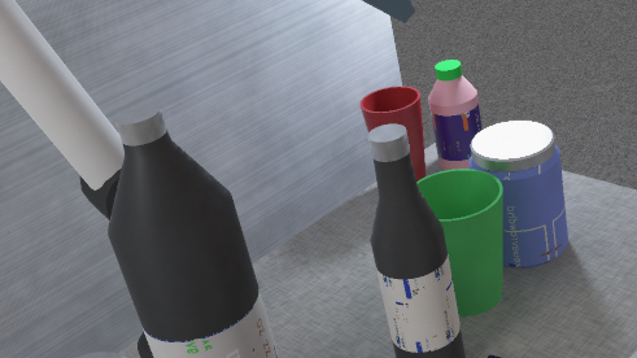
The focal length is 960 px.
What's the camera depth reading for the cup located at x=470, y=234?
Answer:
83.4cm
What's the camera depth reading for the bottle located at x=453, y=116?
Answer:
109.5cm
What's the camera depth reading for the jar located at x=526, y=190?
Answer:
88.5cm
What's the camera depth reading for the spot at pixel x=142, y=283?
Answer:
67.0cm
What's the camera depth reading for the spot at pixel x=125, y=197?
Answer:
65.8cm
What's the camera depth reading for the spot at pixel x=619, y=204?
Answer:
99.7cm
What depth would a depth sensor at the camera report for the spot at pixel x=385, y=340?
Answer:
88.5cm
